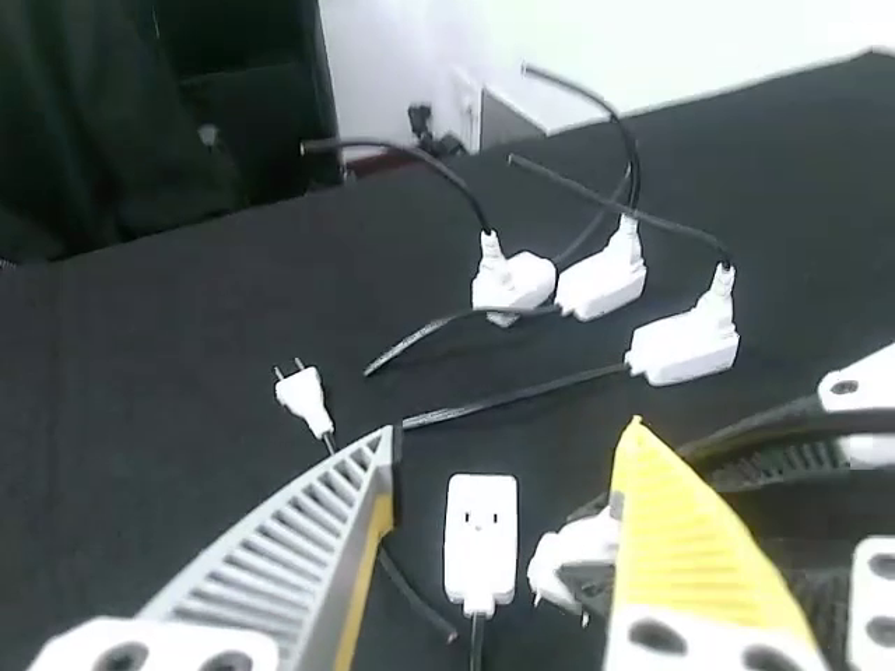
Physically, the white outlet socket at (480, 538) is about 0.056 metres in length.
Measured across, the white outlet socket at (480, 538) comes to 0.031 metres.
The depth of the loose two-prong plug at (301, 396) is 0.332 metres.
Along the camera's viewing axis, the white outlet socket at (480, 538) is 0.263 metres out.
The real-world distance between the white outlet socket at (480, 538) and the loose two-prong plug at (301, 396) is approximately 0.123 metres.
